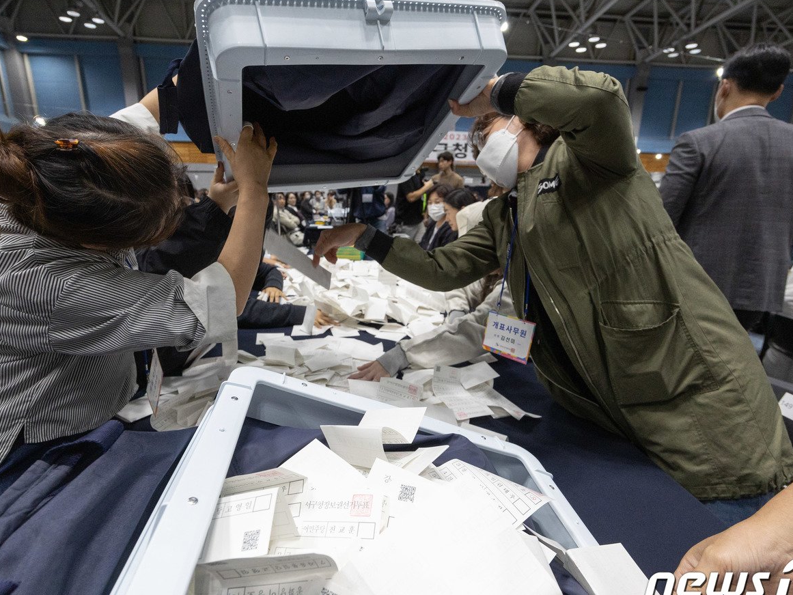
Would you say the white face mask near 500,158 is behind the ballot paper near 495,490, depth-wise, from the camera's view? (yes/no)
Yes.
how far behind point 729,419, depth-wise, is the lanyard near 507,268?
0.260 m.
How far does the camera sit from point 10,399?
0.788 m.
